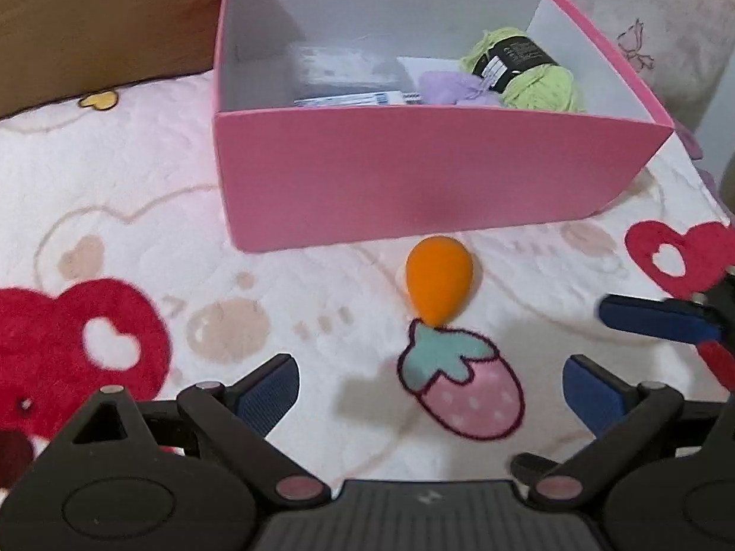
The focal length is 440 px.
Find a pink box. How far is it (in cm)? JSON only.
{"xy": [334, 175], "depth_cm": 21.3}
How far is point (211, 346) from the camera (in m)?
0.216
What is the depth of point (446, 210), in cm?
27.3
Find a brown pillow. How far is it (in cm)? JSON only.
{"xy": [97, 19], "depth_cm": 22.3}
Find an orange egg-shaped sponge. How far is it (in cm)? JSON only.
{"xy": [440, 263], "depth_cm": 24.5}
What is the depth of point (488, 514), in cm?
5.3
